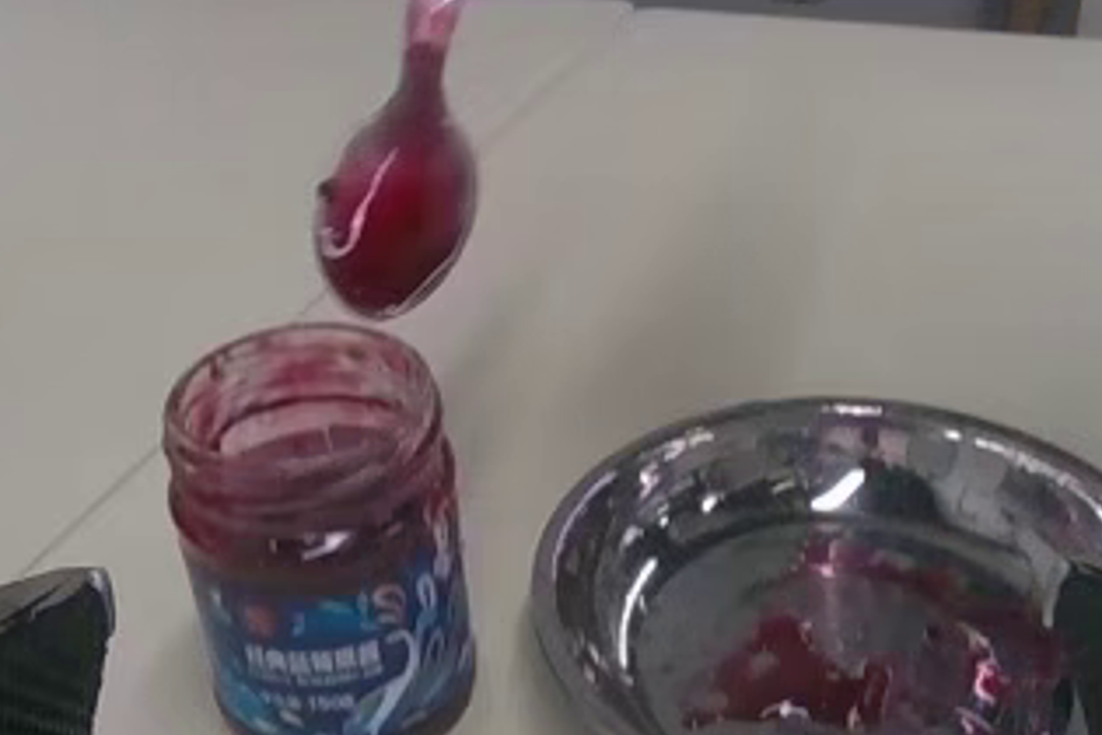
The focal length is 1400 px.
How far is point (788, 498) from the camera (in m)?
0.33
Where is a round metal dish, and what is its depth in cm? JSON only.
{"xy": [886, 533], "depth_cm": 31.9}
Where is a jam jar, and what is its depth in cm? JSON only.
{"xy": [313, 467], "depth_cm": 24.4}
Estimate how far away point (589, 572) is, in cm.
30.3
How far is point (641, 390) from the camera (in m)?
0.39
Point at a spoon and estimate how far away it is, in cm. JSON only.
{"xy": [397, 201], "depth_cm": 30.2}
